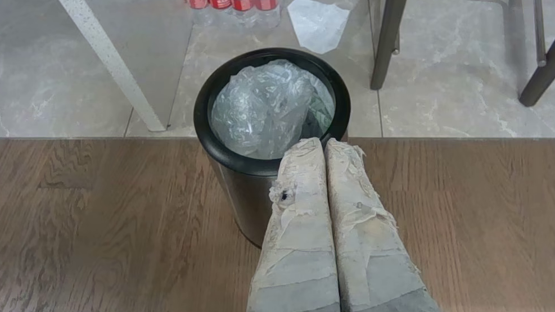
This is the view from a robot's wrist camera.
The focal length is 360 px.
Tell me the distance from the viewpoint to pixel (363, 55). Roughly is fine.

~0.97 m

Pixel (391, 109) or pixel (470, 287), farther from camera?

pixel (391, 109)

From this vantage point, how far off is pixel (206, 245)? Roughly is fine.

~0.74 m

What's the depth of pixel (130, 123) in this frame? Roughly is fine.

~0.92 m

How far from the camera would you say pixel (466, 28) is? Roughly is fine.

~1.00 m

